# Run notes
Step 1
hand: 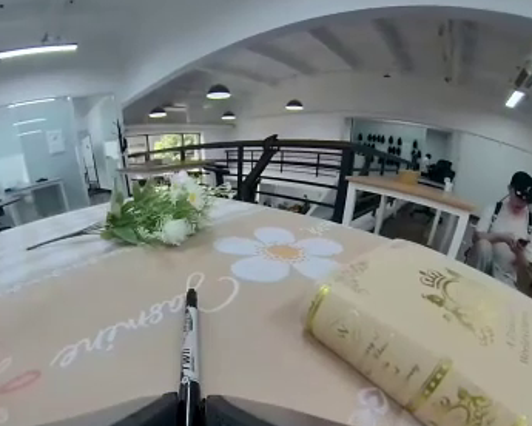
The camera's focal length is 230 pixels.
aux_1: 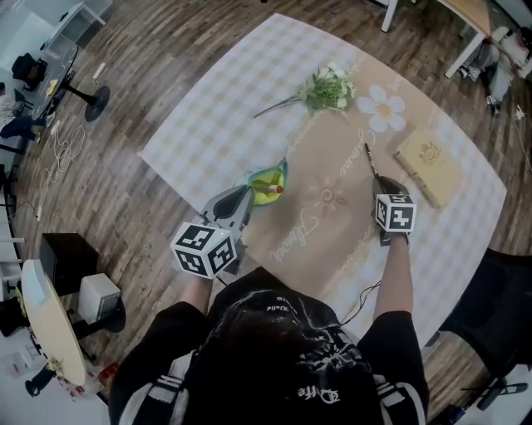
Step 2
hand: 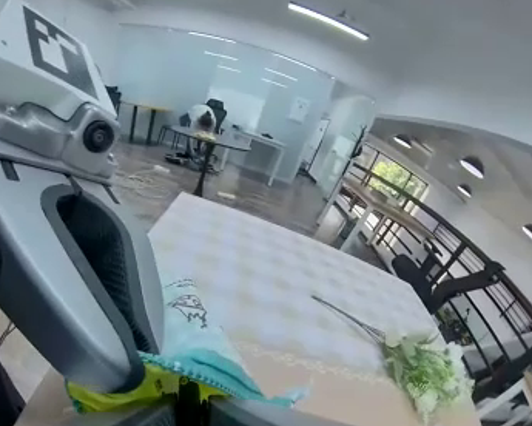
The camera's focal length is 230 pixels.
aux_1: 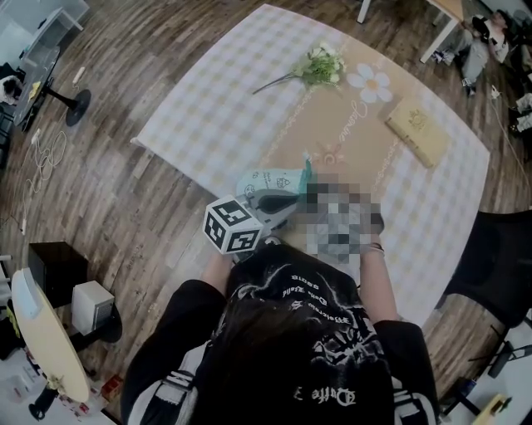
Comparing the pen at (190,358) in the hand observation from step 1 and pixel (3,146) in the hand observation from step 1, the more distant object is pixel (3,146) in the hand observation from step 1.
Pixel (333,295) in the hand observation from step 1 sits 150 millimeters from the camera.
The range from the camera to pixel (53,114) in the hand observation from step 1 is 3315 millimeters.
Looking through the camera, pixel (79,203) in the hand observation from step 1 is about 3771 millimeters away.
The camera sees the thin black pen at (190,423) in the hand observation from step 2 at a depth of 57 millimeters.
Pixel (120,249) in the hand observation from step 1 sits 280 millimeters from the camera.
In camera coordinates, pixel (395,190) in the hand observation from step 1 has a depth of 1563 millimeters.
